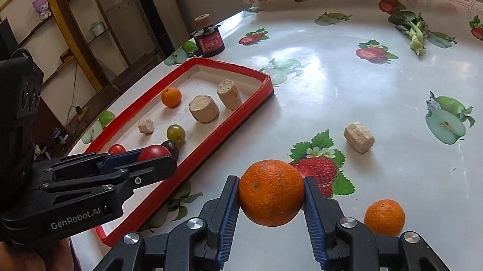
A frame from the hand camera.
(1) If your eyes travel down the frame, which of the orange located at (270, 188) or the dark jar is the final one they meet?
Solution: The orange
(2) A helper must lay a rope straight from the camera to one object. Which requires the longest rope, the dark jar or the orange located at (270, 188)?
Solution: The dark jar
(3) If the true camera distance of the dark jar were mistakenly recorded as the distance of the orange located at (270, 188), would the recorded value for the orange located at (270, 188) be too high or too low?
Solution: Too high
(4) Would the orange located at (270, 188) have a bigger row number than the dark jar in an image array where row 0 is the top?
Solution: Yes
